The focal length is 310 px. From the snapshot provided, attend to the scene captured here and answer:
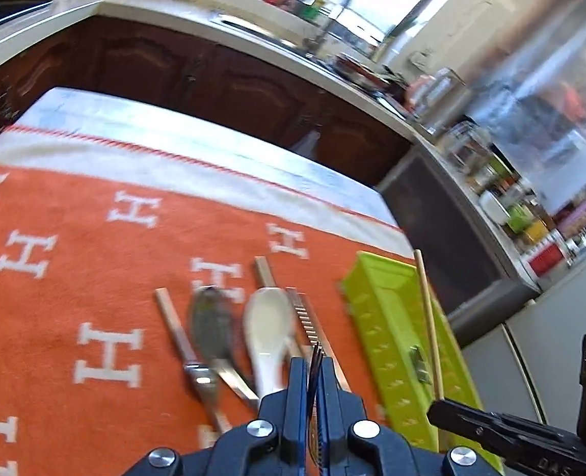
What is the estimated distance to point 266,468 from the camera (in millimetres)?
61

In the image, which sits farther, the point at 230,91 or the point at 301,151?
the point at 301,151

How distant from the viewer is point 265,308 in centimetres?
24.6

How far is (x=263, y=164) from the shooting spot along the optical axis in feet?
1.511

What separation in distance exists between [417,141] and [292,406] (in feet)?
3.576

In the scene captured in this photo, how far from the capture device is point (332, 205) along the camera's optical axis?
0.482 meters

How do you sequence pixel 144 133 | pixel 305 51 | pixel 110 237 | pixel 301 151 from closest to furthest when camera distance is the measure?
pixel 110 237 → pixel 144 133 → pixel 301 151 → pixel 305 51

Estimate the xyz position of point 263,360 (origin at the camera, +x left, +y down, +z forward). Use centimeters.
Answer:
(2.2, 8.9, 21.7)

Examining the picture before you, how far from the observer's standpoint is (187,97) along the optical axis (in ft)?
2.538

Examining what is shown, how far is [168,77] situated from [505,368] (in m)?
1.137

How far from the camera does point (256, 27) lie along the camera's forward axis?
1.083 metres

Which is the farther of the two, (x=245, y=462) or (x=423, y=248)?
(x=423, y=248)

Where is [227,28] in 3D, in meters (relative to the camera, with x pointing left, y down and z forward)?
(0.177, -0.578, 0.703)

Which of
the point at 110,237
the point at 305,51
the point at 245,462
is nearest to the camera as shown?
the point at 245,462

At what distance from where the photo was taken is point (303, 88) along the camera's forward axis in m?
0.844

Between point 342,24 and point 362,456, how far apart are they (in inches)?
62.93

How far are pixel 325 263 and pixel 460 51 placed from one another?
1.544 meters

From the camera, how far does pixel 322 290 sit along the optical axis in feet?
1.083

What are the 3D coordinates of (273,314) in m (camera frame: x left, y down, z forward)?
(0.016, 0.061, 0.248)

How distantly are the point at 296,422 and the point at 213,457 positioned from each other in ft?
0.080

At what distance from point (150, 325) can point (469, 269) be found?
0.801 meters

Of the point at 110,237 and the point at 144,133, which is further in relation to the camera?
the point at 144,133

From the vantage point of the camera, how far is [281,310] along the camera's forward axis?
254 millimetres
